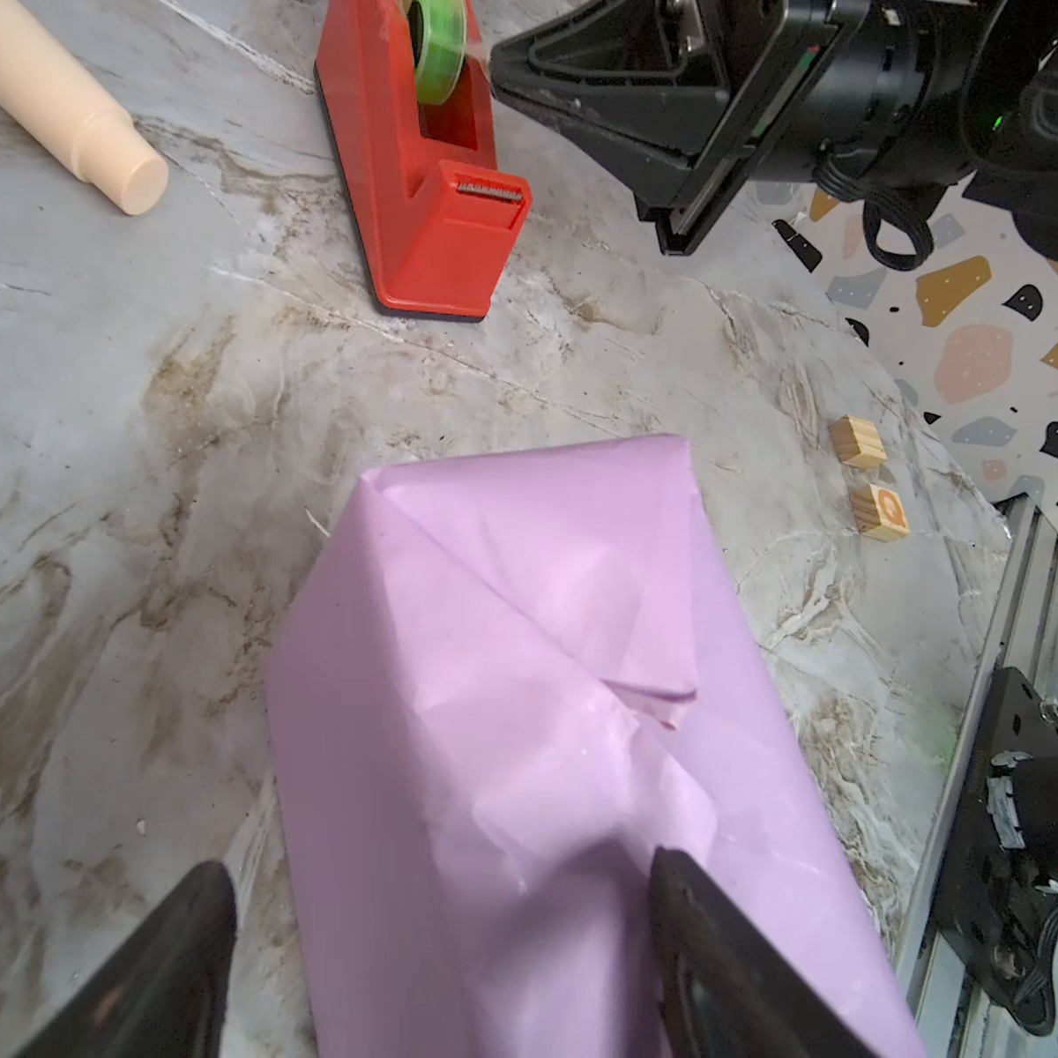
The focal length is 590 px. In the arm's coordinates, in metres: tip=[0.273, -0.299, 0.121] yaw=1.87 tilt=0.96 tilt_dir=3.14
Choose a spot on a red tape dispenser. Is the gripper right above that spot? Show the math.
Red tape dispenser: at (439, 207)
Where the gripper would land: (437, 902)
Gap right in the image ~ 0.024 m
Gap up in the image ~ 0.229 m
Image right, in the arm's axes = (cos(yaw), sin(yaw)) = (cos(1.87), sin(1.87)) = (-0.295, 0.956)
Image up, in the arm's axes = (-sin(yaw), cos(yaw)) = (-0.956, -0.295)
Move = gap right * image right + gap up * image up = 0.024 * (-0.295, 0.956) + 0.229 * (-0.956, -0.295) = (-0.226, -0.045) m
New position = tip + move = (0.273, -0.299) + (-0.226, -0.045) = (0.047, -0.344) m
Distance to move = sqrt((-0.226)**2 + (-0.045)**2) = 0.230 m
Lined up (within 0.02 m)? 0.230 >= 0.02, so no
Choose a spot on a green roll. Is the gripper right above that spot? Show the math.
Green roll: at (445, 41)
Where the gripper would land: (437, 902)
Gap right in the image ~ 0.019 m
Gap up in the image ~ 0.303 m
Image right, in the arm's axes = (cos(yaw), sin(yaw)) = (cos(1.87), sin(1.87)) = (-0.295, 0.956)
Image up, in the arm's axes = (-sin(yaw), cos(yaw)) = (-0.956, -0.295)
Move = gap right * image right + gap up * image up = 0.019 * (-0.295, 0.956) + 0.303 * (-0.956, -0.295) = (-0.295, -0.071) m
New position = tip + move = (0.273, -0.299) + (-0.295, -0.071) = (-0.022, -0.370) m
Distance to move = sqrt((-0.295)**2 + (-0.071)**2) = 0.303 m
Lined up (within 0.02 m)? 0.303 >= 0.02, so no
